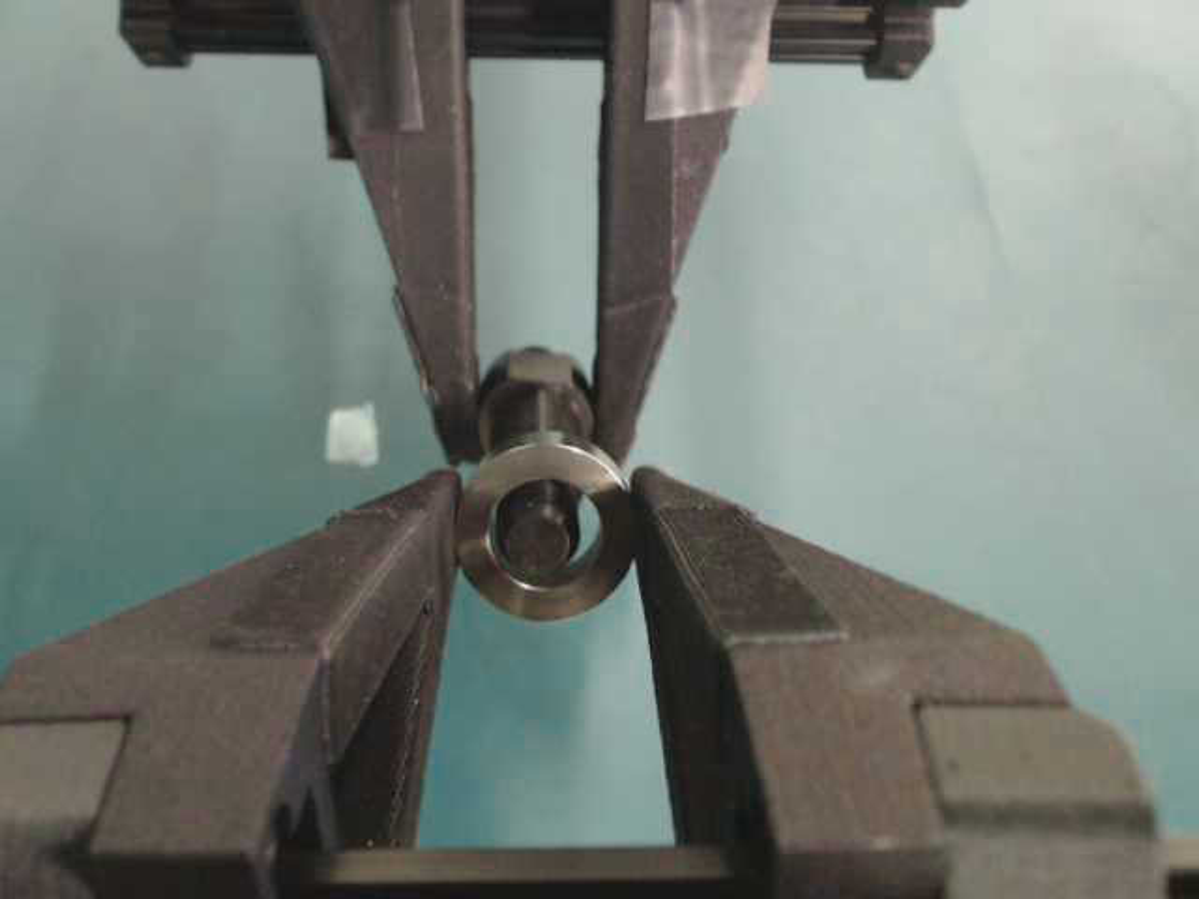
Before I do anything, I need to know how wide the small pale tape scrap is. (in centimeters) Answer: 1.2
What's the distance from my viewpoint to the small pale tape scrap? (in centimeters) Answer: 27.7
